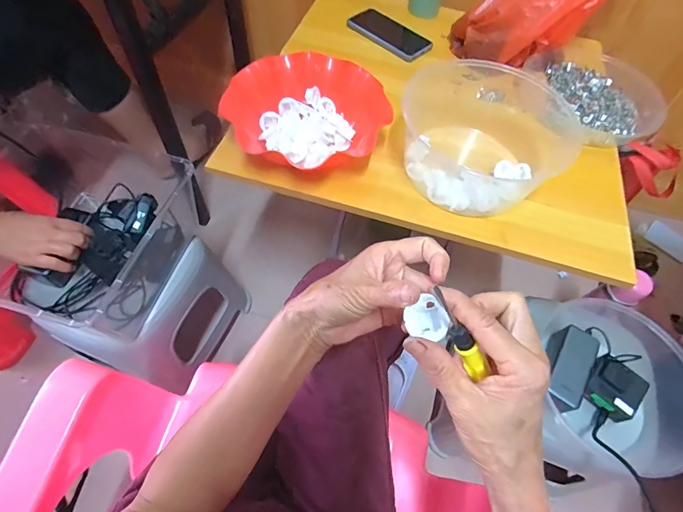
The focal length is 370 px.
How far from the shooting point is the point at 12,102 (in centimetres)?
67.2

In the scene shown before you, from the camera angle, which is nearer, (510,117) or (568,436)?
(568,436)

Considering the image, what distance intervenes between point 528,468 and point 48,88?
0.965 metres

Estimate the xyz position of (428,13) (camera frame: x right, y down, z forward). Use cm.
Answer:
(18.5, -51.4, 79.2)

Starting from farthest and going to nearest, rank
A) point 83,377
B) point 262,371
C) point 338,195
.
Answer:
1. point 338,195
2. point 83,377
3. point 262,371

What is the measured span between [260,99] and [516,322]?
471 mm

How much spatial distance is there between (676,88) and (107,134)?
1.378m

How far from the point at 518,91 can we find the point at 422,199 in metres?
0.342

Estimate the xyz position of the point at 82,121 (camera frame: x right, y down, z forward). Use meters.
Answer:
(-0.578, -0.300, 0.835)

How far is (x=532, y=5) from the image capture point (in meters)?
0.620

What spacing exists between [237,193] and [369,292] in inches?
37.37

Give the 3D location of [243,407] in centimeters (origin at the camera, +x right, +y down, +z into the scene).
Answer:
(-7.9, 12.2, 30.1)

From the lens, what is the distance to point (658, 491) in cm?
81.8

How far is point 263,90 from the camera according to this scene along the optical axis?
554 mm

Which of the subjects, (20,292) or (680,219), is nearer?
(20,292)

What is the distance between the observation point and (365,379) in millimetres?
415

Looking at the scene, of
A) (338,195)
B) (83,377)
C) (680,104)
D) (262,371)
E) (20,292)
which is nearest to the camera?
(262,371)

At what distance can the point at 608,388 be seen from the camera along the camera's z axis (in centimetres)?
57.7

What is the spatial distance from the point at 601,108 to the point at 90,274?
932 millimetres

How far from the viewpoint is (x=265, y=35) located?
0.973 meters

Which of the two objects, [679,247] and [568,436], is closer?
[568,436]

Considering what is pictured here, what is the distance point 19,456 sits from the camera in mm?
344

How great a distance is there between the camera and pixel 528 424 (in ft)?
0.737
